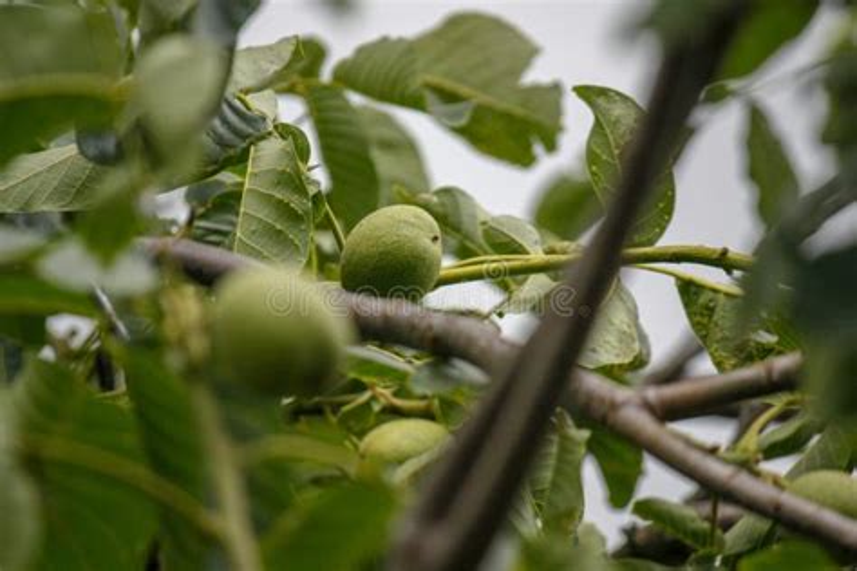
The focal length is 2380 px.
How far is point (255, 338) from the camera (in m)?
0.837
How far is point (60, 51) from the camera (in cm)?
93.2
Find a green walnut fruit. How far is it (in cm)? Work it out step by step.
Pixel: (277, 331)
Edges: (216, 297), (335, 365)
Size in pixels = sqrt((335 - 216)**2 + (365 - 297)**2) = 137 px
Real size ~ 4.9 cm
Depth = focal length * real size / size in pixels = 2380 * 4.9 / 137 = 85.1 cm
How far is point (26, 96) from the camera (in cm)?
90.8
